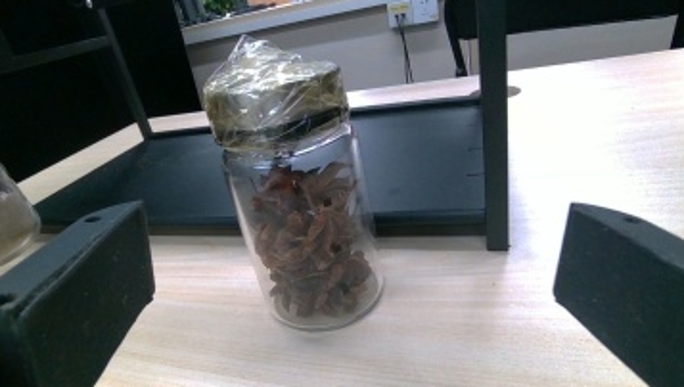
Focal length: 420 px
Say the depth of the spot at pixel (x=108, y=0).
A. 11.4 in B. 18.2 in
B. 18.2 in
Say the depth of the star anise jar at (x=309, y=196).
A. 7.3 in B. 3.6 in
A. 7.3 in
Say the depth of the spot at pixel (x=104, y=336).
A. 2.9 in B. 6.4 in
A. 2.9 in
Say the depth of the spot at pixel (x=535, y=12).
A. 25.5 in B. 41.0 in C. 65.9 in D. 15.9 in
B. 41.0 in
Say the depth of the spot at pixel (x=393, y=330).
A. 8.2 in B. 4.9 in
A. 8.2 in
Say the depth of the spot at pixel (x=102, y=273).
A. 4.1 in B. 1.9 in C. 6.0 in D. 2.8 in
D. 2.8 in
